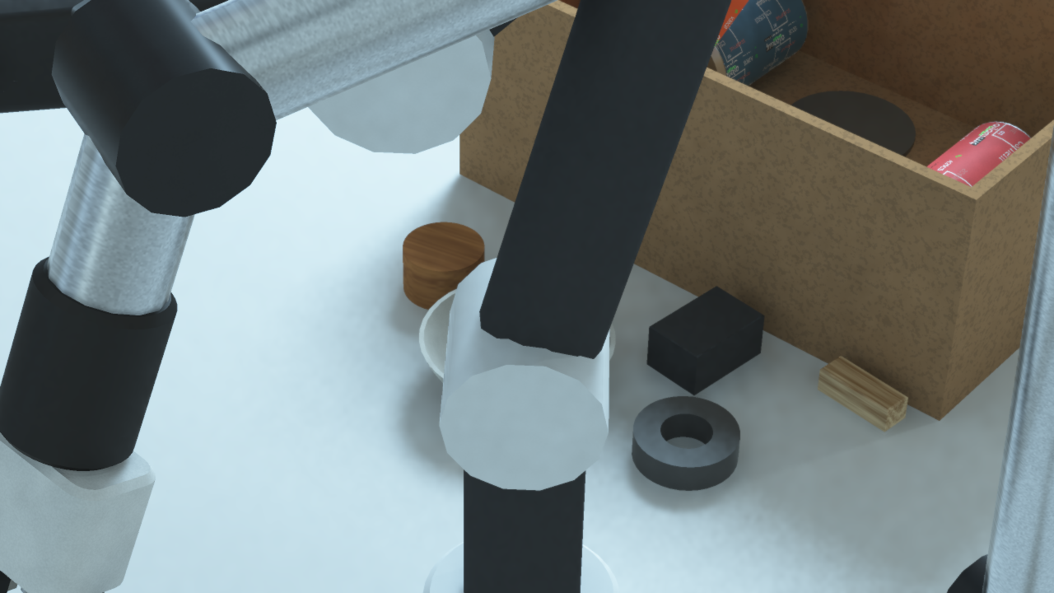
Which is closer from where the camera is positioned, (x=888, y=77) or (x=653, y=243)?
(x=653, y=243)

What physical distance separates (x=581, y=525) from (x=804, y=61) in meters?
0.635

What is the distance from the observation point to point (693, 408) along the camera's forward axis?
1.447 metres

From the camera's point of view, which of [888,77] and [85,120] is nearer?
[85,120]

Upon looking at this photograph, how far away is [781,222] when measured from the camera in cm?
148.0

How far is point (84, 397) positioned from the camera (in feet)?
2.577

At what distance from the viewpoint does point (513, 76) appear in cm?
158.2

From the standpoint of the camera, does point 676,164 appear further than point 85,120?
Yes

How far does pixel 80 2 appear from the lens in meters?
1.052

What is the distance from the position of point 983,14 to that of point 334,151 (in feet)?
1.545

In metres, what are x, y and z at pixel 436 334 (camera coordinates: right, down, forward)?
(-0.057, 0.024, 1.490)

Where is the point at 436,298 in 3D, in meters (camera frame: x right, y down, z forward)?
(-0.059, 0.001, 1.541)

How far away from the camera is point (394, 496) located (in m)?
1.408

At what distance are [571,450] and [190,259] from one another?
1.620 ft

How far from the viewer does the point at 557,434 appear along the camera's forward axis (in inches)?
45.90

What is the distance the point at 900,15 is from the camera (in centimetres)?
171.9

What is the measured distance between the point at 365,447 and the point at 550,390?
1.040ft
